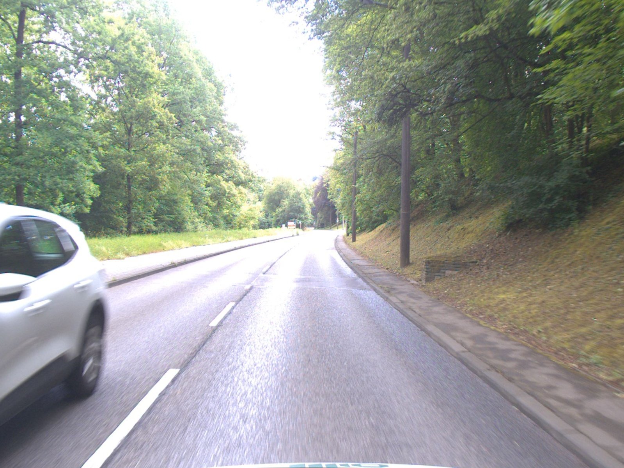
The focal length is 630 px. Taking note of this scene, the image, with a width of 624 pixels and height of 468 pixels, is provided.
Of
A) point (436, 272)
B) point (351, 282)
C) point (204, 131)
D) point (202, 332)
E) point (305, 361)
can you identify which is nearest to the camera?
point (305, 361)

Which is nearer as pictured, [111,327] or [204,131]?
[111,327]

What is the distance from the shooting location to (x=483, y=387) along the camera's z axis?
20.9 ft

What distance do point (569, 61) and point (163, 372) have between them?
21.4 ft

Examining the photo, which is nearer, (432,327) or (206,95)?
(432,327)

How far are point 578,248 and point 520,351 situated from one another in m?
4.92

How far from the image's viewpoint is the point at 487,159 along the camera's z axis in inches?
677

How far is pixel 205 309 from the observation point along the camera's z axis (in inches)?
466

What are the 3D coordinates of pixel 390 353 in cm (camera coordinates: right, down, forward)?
(98, 142, 788)

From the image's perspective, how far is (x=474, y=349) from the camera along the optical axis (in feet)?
25.4

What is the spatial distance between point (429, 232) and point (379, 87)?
13.0m

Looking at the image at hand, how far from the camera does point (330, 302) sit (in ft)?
43.6

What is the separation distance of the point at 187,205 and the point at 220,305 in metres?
55.8

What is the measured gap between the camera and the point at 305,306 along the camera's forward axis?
40.9 feet

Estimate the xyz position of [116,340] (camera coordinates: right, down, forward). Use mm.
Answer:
(-1985, 1029, 6362)

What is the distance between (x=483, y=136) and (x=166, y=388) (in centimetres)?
1271

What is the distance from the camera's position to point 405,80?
14.4m

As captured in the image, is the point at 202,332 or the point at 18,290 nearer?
the point at 18,290

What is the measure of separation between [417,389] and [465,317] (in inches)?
179

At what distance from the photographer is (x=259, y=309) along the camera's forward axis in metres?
11.9

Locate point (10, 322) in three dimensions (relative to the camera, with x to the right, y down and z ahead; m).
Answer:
(-1.89, 0.53, 3.93)

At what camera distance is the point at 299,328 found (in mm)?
9820

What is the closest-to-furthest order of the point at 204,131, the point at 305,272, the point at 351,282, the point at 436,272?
the point at 436,272
the point at 351,282
the point at 305,272
the point at 204,131
